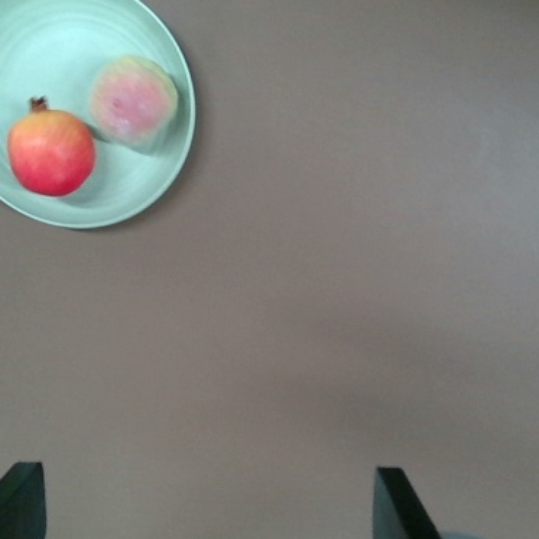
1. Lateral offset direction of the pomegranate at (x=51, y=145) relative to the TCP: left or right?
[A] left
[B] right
[A]
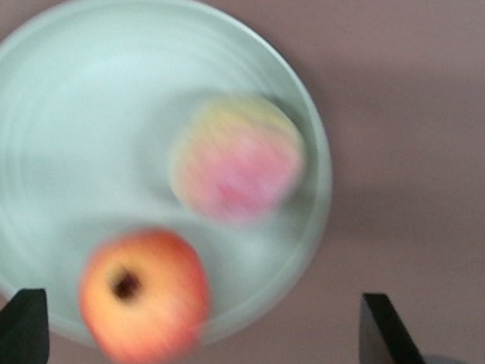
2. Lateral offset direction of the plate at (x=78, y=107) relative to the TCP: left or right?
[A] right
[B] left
[B]
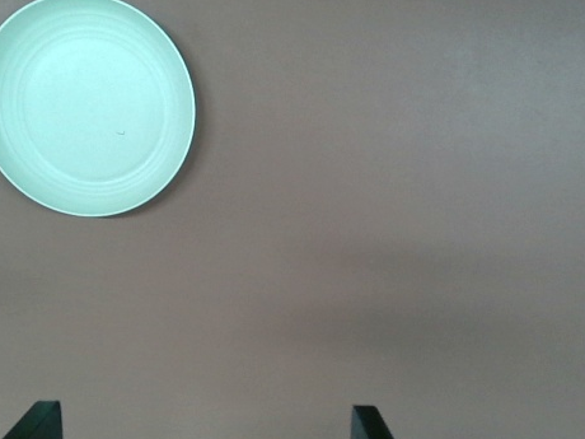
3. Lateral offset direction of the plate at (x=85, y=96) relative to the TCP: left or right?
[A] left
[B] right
[A]
